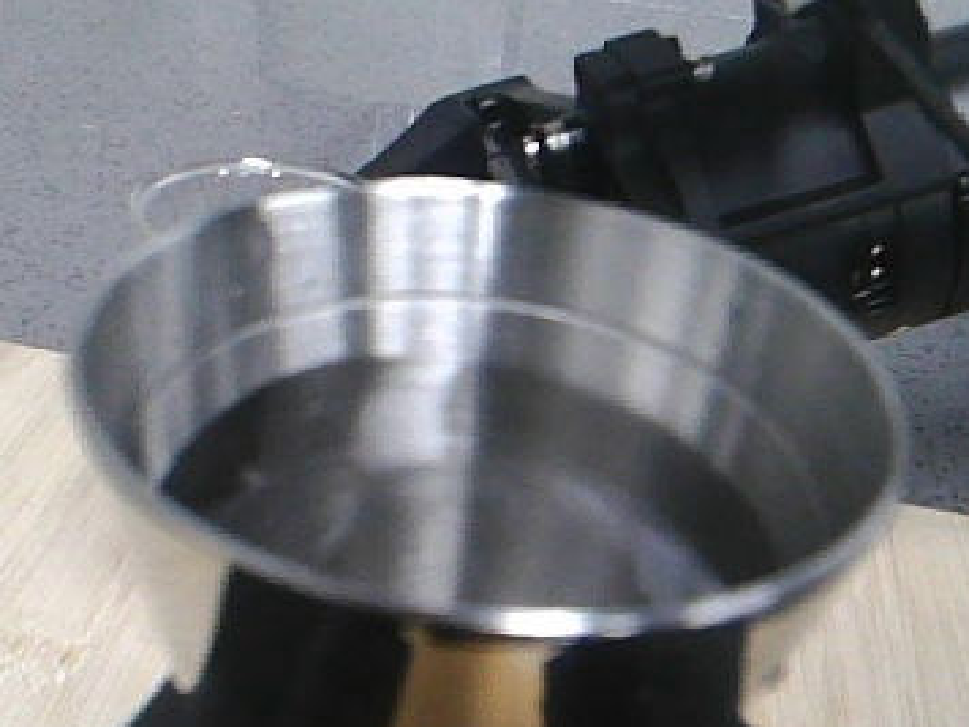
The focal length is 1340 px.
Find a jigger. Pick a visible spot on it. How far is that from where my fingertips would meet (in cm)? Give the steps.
Where the fingertips would meet: pixel (432, 694), depth ≈ 11.6 cm
Jigger: pixel (499, 475), depth ≈ 10.0 cm
Forward = object depth - fingertip depth = 10.0 - 11.6 = -1.6 cm
Right of the fingertips ≈ 0.5 cm
Down from the fingertips ≈ -2.1 cm
Straight-line distance = √(forward² + right² + down²) = √((-1.6)² + 0.5² + (-2.1)²) = 2.7 cm
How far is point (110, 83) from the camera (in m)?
0.56
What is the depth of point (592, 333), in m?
0.10
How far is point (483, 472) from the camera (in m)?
0.10
